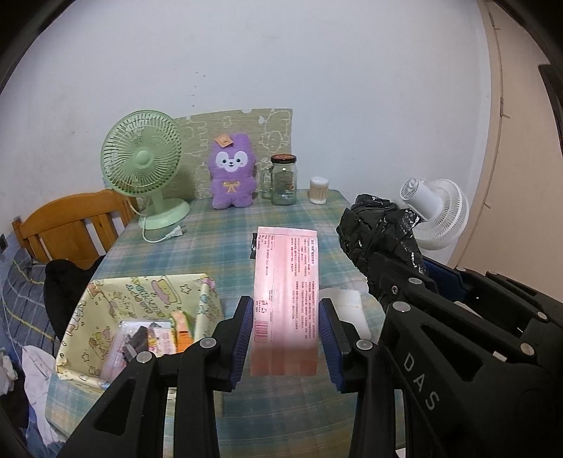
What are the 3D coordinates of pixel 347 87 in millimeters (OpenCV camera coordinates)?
(210, -519, 548)

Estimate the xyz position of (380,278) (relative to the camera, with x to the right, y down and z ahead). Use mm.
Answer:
(55, 18, 112)

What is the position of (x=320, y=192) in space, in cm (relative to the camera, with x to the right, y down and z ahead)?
(10.9, -15.9, 62.5)

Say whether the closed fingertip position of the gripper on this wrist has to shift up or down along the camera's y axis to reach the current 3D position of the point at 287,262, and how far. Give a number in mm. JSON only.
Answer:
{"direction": "up", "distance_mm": 25}

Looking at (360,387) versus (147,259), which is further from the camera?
(147,259)

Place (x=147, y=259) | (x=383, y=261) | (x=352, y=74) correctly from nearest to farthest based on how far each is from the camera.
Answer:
(x=383, y=261), (x=147, y=259), (x=352, y=74)

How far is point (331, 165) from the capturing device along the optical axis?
705 millimetres

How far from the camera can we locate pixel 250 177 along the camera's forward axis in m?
0.605

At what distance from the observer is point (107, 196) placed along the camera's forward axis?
0.565 meters

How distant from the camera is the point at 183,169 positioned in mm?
620

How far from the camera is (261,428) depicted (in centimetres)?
18.0

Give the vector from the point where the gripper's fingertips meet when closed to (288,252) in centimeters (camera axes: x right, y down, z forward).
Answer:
(0.3, -3.1, 0.3)

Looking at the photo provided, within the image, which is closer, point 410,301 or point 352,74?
point 410,301

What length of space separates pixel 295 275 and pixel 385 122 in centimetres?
77.9

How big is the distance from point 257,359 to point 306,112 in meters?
0.686

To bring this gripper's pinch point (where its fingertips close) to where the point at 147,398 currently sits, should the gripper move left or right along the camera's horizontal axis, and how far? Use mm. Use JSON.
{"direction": "left", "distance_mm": 41}

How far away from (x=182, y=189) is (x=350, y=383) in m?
0.739

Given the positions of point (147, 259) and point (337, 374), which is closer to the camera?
point (337, 374)

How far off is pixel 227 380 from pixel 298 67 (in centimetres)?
73.5

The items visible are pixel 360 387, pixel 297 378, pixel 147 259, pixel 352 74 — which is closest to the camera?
pixel 360 387

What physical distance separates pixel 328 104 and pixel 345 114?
6.9 centimetres

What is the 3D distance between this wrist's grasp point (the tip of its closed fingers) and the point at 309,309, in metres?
0.019

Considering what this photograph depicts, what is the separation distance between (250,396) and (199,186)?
0.637 meters

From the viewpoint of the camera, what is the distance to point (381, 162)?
2.371 ft

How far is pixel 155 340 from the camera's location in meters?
0.193

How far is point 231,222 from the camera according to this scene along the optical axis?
0.551 m

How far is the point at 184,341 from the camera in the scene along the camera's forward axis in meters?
0.208
